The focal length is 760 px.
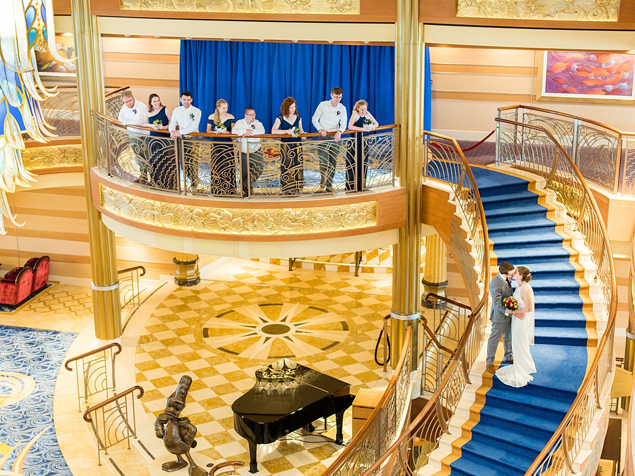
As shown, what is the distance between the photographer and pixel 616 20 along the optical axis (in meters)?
9.64

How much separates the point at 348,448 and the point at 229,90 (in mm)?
8930

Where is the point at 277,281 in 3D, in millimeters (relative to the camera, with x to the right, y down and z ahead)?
(-855, 931, 16105)

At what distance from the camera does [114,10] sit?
10.9m

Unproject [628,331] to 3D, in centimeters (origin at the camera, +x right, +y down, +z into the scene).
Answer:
(460, 139, 1116)

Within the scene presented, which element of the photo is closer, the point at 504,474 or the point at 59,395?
the point at 504,474

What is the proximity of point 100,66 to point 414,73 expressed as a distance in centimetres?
484

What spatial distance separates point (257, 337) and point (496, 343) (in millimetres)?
5844

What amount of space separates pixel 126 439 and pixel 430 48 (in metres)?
8.93

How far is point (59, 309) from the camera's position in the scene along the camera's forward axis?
14999mm

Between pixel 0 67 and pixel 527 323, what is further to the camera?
pixel 527 323

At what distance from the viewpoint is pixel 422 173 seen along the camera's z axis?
1099cm

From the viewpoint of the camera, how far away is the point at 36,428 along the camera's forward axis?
34.8ft

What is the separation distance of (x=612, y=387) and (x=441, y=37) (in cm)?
501

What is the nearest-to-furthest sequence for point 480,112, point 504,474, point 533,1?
point 504,474 < point 533,1 < point 480,112

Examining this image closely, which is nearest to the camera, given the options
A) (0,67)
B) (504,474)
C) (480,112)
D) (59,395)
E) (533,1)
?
(0,67)

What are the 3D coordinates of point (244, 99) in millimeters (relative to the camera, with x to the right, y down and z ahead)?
(-1399, -2662, 14564)

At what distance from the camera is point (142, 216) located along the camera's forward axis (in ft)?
35.6

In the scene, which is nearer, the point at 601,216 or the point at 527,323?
the point at 527,323

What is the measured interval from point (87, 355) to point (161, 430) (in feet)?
7.03

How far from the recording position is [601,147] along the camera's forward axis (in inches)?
430

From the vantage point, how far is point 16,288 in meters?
15.0

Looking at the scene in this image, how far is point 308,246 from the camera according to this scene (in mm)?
10401
